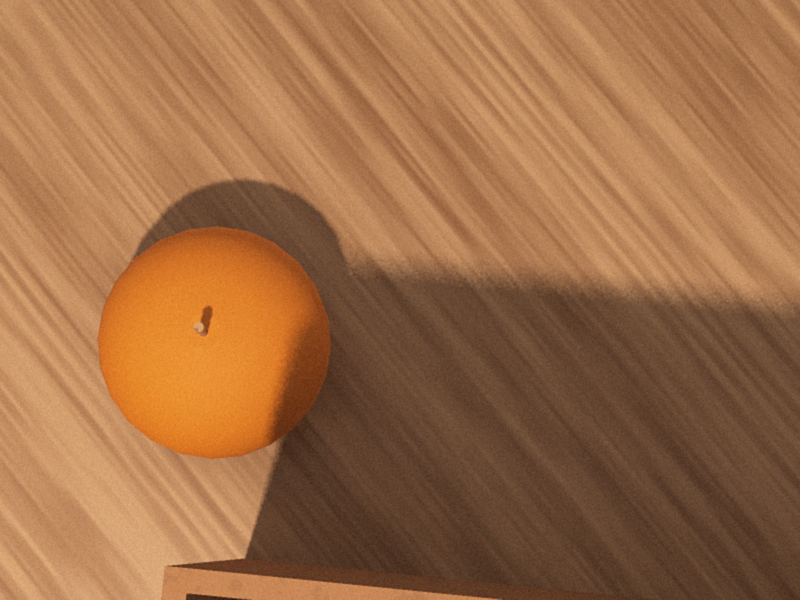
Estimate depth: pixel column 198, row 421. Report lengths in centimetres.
About 50.1 cm.

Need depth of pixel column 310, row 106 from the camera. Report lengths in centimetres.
Approximately 56.0 cm.

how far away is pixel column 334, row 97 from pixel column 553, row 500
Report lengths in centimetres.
Approximately 12.9 cm.

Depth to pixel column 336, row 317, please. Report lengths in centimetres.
Estimated at 55.3 cm.

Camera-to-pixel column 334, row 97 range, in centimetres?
The camera is 56.0 cm from pixel column 334, row 97.

